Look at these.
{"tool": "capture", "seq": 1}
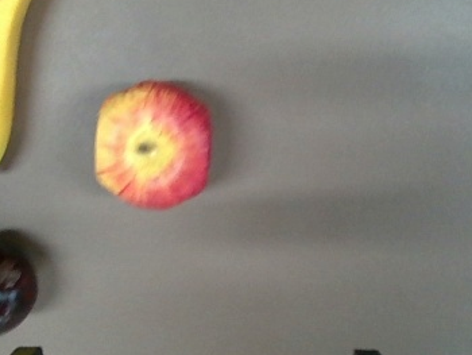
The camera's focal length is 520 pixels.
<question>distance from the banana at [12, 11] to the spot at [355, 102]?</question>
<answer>~20.8 cm</answer>
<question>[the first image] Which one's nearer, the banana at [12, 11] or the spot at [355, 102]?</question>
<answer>the banana at [12, 11]</answer>
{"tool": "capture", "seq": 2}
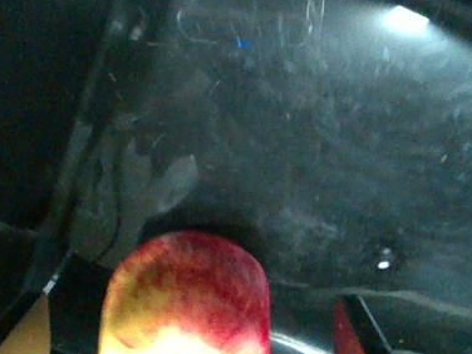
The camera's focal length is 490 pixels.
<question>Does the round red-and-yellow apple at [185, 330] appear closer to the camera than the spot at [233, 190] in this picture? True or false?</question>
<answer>true</answer>
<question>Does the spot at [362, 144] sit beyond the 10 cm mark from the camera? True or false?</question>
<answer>true</answer>
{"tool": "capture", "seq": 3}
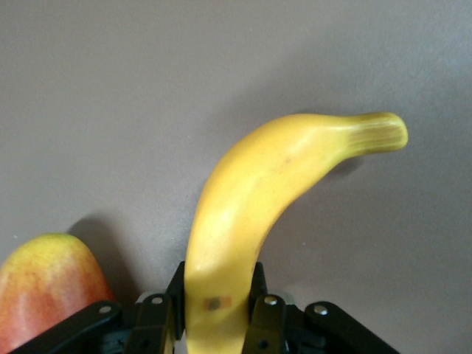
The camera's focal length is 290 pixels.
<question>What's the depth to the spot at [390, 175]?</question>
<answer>~15.0 cm</answer>
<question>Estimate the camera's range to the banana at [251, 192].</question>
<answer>~11.9 cm</answer>
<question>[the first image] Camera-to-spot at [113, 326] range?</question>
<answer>~36.1 cm</answer>
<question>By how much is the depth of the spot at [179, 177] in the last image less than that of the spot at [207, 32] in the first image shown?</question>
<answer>15.1 cm</answer>
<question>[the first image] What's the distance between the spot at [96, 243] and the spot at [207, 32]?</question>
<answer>~15.5 cm</answer>
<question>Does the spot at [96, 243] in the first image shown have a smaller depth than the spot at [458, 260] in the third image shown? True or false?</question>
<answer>false</answer>
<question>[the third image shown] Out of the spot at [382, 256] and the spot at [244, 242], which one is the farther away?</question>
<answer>the spot at [382, 256]</answer>
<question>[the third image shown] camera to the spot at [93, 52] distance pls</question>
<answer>~17.5 cm</answer>
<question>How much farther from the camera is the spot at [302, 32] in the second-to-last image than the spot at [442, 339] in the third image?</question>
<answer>4.7 cm</answer>
